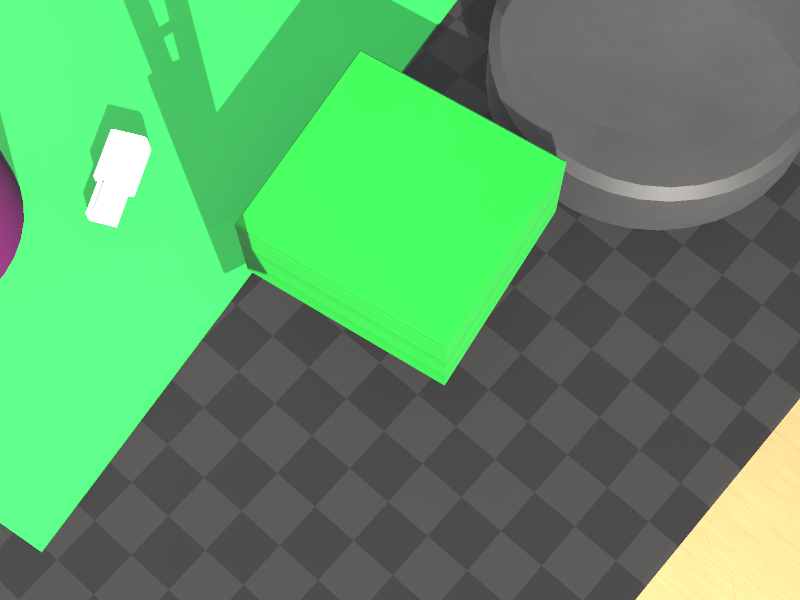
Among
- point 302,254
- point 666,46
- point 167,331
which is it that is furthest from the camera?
point 167,331

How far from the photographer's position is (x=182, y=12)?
1.982 feet

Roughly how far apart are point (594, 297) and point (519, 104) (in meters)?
0.08

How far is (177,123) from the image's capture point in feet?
1.92

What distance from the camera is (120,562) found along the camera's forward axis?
525 mm

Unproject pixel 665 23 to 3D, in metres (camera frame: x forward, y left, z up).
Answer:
(0.449, -0.083, 0.086)

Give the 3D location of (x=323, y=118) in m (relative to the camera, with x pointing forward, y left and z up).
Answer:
(0.534, 0.028, 0.067)

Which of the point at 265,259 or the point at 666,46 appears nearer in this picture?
the point at 666,46

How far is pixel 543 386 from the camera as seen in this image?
1.794 ft

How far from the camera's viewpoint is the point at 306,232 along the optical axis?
1.700 ft

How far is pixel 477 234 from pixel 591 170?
5.5cm

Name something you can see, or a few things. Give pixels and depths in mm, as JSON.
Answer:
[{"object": "plug", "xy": [117, 175], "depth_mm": 564}]

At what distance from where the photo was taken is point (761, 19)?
0.43 meters

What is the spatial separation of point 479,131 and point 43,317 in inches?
7.17

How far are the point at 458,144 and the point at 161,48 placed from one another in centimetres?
14.6

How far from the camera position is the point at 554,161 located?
527mm

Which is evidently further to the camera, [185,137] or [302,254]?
[185,137]

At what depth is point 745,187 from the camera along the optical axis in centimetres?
54.4
